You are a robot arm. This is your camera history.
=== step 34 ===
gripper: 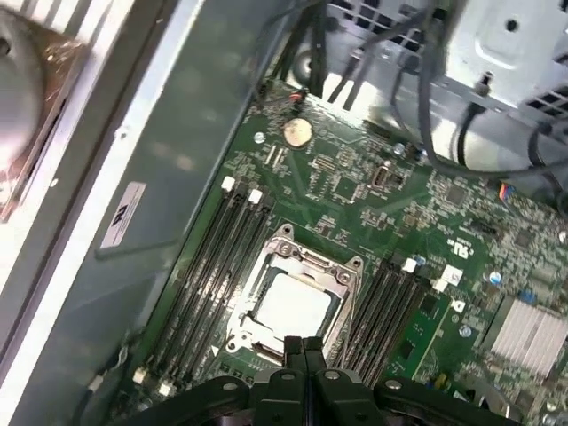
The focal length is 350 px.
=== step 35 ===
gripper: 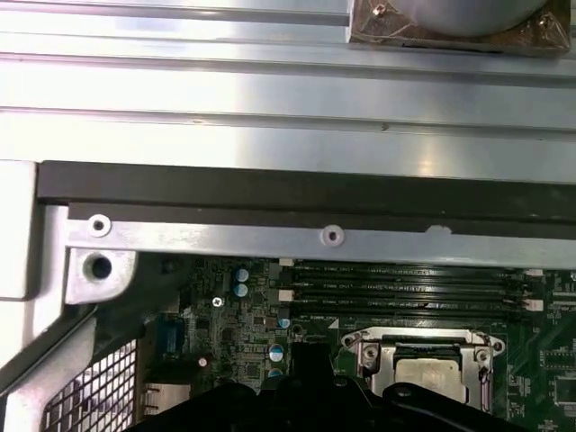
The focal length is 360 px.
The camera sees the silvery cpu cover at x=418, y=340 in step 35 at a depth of 8.6 inches.
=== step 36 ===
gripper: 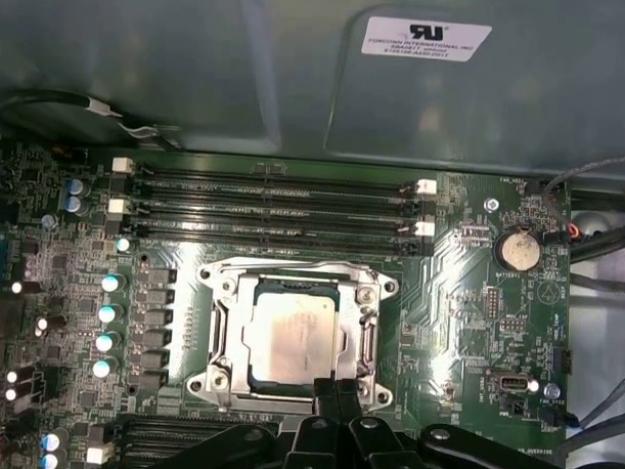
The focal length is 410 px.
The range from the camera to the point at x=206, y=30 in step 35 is 10.2 inches.
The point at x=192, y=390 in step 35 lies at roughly 7.6 inches from the camera.
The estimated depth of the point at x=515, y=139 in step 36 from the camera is 6.7 inches.
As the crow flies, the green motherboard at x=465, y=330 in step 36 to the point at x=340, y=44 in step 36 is 6.2 inches.
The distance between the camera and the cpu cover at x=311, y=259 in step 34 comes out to 9.8 inches.
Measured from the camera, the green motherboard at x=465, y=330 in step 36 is 8.2 inches away.
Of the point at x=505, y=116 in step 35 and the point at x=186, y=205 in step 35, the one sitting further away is the point at x=505, y=116 in step 35.
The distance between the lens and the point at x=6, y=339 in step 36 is 7.7 inches.
